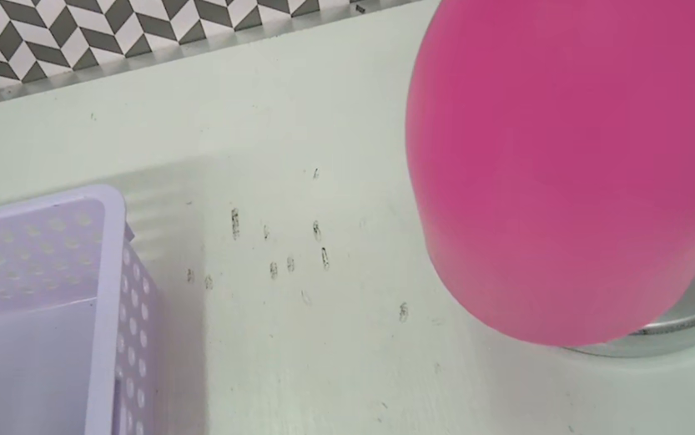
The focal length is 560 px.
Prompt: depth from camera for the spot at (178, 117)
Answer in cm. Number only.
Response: 39.7

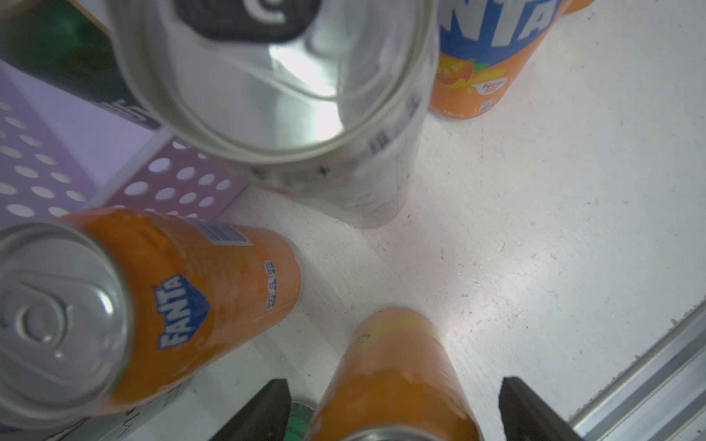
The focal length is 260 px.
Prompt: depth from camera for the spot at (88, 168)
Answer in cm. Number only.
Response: 21.3

